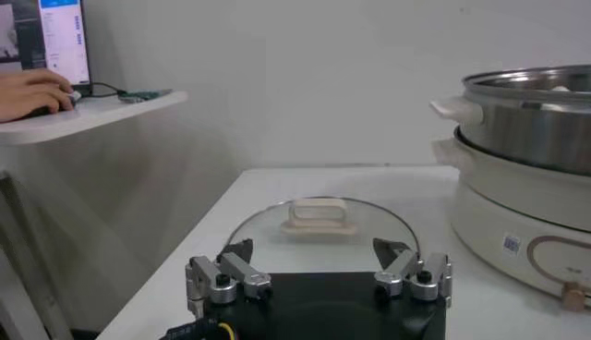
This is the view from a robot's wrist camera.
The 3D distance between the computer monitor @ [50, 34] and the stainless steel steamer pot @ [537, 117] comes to 38 inches.
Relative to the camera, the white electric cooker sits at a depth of 12 inches.
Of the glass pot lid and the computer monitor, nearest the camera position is the glass pot lid.
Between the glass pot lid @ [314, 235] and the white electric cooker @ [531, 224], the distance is 11 inches.
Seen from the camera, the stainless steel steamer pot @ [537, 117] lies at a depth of 11 inches.
